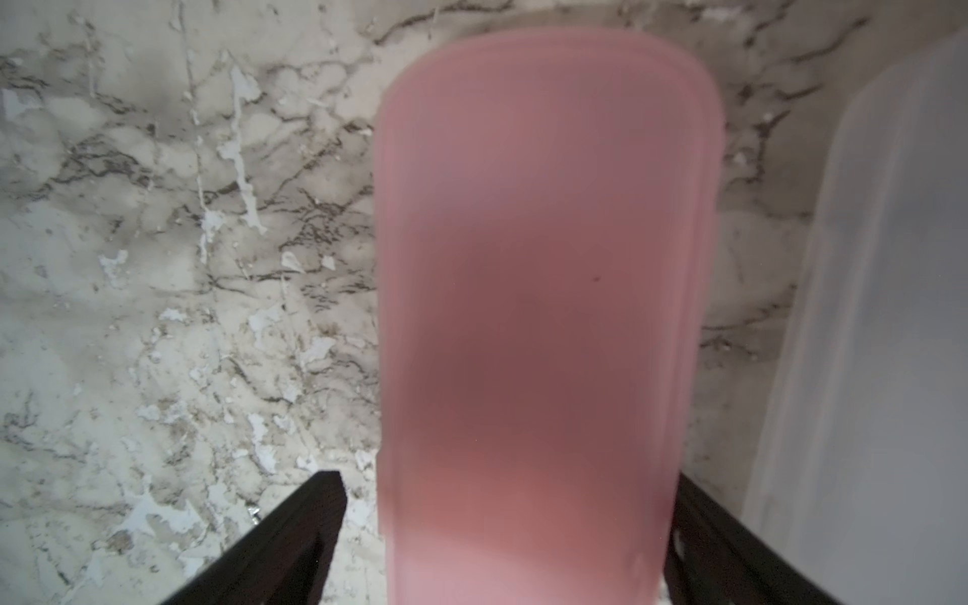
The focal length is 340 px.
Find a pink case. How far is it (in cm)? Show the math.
Pixel: (552, 402)
Edges: (379, 316), (701, 316)
Size in pixels = 701 - 379 = 322 px
Actual size ≈ 9.0 cm
Distance from the camera = focal length × actual size / size in pixels = 340 × 9.0 / 322 = 9.5 cm
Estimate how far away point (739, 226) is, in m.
0.083
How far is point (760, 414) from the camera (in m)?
0.090
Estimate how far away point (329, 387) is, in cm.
11.5
